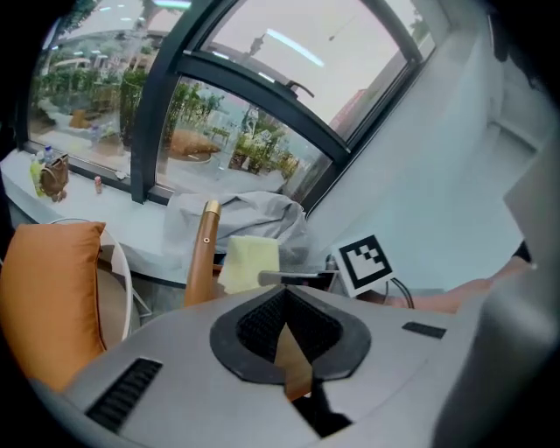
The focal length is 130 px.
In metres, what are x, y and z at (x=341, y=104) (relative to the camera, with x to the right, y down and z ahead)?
(0.280, -0.552, 0.465)

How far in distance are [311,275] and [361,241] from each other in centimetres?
7.7

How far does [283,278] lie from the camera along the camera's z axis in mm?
181

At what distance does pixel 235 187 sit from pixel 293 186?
417 millimetres

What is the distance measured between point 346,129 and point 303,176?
1.385 ft

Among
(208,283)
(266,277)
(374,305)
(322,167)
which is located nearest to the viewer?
(374,305)

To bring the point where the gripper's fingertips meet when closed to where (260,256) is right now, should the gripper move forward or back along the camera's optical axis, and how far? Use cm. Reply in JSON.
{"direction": "forward", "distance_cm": 11.1}

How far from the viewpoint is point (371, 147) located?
530mm

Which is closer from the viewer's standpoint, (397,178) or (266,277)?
(266,277)

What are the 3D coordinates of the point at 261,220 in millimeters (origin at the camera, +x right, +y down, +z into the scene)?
(-93, -9, 586)

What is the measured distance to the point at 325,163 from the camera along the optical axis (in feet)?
2.435

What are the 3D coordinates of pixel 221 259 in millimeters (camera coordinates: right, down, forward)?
(-260, 162, 532)

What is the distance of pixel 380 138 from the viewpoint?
492mm

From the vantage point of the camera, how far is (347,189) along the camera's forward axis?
1.995 feet

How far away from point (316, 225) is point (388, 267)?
607 millimetres

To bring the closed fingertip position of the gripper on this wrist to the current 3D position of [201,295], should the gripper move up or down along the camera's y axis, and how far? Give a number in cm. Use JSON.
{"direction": "down", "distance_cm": 3.0}

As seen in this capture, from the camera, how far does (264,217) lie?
608 mm

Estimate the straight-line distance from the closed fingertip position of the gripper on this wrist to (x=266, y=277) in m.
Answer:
0.101

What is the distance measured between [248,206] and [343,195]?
0.475 m

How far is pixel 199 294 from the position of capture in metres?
0.124

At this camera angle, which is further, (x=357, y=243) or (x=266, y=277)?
(x=266, y=277)

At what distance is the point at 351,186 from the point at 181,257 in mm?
822

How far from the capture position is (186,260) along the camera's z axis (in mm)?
442

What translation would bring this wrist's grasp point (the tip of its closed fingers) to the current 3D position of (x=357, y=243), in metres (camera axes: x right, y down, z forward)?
(0.085, -0.027, 0.039)

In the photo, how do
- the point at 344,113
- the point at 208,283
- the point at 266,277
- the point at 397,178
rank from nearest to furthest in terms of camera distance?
the point at 208,283 → the point at 266,277 → the point at 397,178 → the point at 344,113

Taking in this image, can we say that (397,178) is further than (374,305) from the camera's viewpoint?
Yes

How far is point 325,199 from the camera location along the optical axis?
28.08 inches
